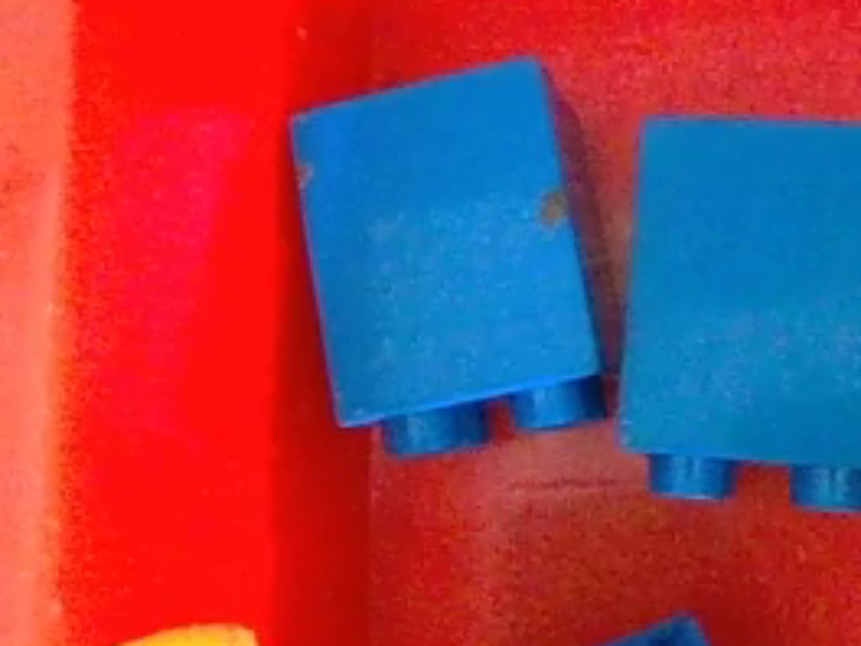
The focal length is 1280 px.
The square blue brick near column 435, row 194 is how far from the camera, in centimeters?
approximately 14.9 cm
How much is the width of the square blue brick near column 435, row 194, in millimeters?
approximately 31 mm
